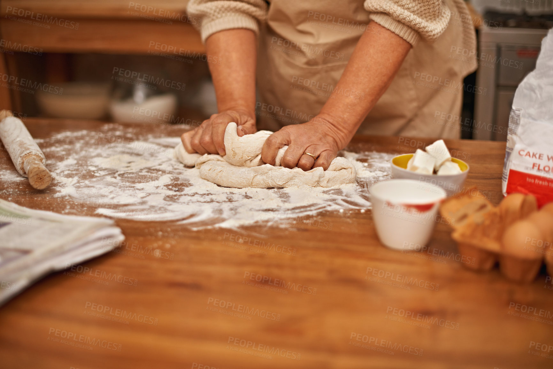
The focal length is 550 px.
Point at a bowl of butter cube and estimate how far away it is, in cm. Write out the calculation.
Location: (432, 167)
Opposite edges: (391, 160), (468, 173)
Size in the image = sqrt((468 - 391)^2 + (173 - 160)^2) = 78 px
Actual size: about 11.0 cm
Distance from the camera = focal length * actual size / size in the image = 550 * 11.0 / 78 = 77.6 cm
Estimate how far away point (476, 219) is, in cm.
66.0
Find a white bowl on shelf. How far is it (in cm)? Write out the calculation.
Location: (74, 100)
Opposite edges: (36, 101), (109, 99)
Size in the image = sqrt((109 - 36)^2 + (101 - 99)^2) = 73 px
Actual size: about 26.7 cm
Distance from the camera = focal length * actual size / size in the image = 550 * 26.7 / 73 = 201.2 cm
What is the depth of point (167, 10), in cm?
186.7
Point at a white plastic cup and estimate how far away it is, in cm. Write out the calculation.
Location: (405, 212)
Opposite edges: (392, 248), (416, 181)
Size in the image = sqrt((416 - 392)^2 + (248 - 181)^2) = 71 px
Actual size: about 8.9 cm
Distance from the camera = focal length * actual size / size in the image = 550 * 8.9 / 71 = 68.9 cm
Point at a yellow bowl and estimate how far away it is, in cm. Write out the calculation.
Location: (433, 179)
Opposite edges: (391, 166), (464, 181)
Size in the image = sqrt((464 - 391)^2 + (181 - 166)^2) = 75 px
Actual size: about 10.5 cm
Distance from the camera = focal length * actual size / size in the image = 550 * 10.5 / 75 = 77.0 cm
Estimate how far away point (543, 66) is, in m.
0.807
